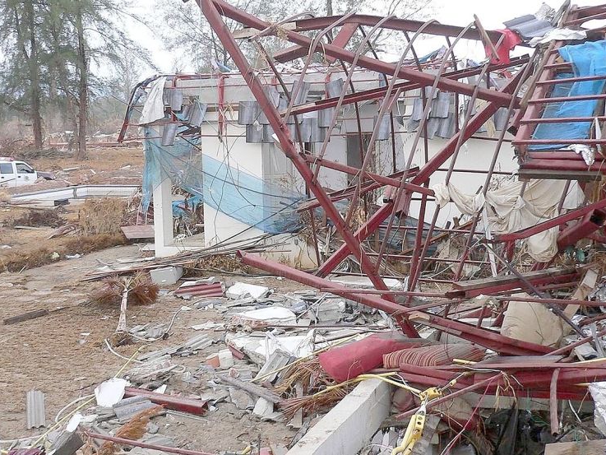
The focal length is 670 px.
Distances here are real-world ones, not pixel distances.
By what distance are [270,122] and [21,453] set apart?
3653 mm

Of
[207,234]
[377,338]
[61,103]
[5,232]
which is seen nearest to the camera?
[377,338]

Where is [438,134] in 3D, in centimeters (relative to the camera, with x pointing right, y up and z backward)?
(254, 174, -1263)

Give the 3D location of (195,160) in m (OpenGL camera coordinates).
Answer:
(-2.26, 1.39, -13.85)

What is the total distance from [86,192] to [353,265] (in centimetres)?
1687

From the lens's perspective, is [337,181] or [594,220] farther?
[337,181]

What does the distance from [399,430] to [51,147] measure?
39.7 meters

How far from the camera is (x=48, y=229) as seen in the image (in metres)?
20.0

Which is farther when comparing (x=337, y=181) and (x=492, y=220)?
(x=337, y=181)

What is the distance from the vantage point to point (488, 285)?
5622 millimetres

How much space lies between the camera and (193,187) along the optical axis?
546 inches

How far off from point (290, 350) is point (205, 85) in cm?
687

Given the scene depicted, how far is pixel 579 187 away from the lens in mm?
5628

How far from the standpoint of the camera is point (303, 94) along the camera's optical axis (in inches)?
486

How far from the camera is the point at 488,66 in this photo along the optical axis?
526 cm

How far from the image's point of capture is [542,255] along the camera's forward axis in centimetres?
576

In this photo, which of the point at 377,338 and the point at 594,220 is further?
the point at 377,338

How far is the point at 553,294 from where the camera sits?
20.8ft

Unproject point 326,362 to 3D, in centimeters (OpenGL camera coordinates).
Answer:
(22, -132, -654)

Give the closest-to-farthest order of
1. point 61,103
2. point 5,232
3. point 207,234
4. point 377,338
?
1. point 377,338
2. point 207,234
3. point 5,232
4. point 61,103

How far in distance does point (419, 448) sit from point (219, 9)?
4.04m

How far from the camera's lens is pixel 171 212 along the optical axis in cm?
1436

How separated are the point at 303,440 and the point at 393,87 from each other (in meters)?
3.02
